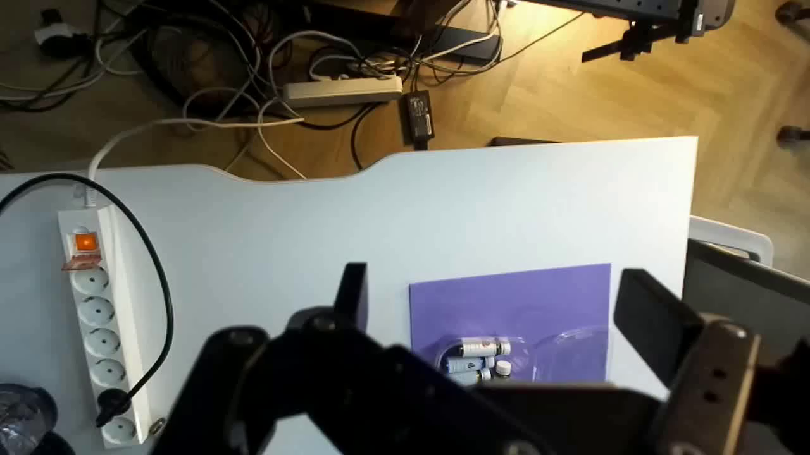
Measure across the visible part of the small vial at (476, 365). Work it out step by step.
Actual size ≈ 7.5 cm
Opposite edges: (445, 365), (494, 365)
Apparent size = 494 − 445 = 49 px
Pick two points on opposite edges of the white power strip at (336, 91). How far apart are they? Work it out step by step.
Actual size ≈ 34.6 cm
Opposite edges: (283, 96), (402, 87)
Apparent size = √((402 − 283)² + (96 − 87)²) = 119 px
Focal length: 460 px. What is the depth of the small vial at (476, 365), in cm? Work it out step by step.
Distance = focal length × actual size ÷ apparent size = 460 × 7.5 ÷ 49 = 70.4 cm
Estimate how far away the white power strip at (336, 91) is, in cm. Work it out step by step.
Distance = focal length × actual size ÷ apparent size = 460 × 34.6 ÷ 119 = 133.7 cm
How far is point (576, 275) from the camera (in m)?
0.725
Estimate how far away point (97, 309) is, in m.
0.582
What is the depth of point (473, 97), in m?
1.554
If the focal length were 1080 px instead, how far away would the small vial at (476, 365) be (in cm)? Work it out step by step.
Distance = focal length × actual size ÷ apparent size = 1080 × 7.5 ÷ 49 = 165.3 cm
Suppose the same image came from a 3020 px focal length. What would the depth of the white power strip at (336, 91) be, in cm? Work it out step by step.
Distance = focal length × actual size ÷ apparent size = 3020 × 34.6 ÷ 119 = 878.1 cm
